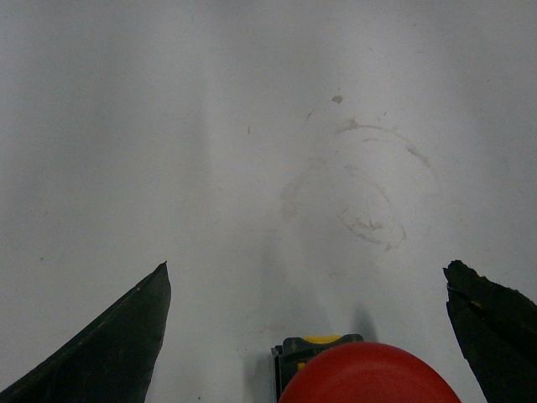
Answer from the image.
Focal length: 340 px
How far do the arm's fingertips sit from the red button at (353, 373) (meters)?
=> 0.034
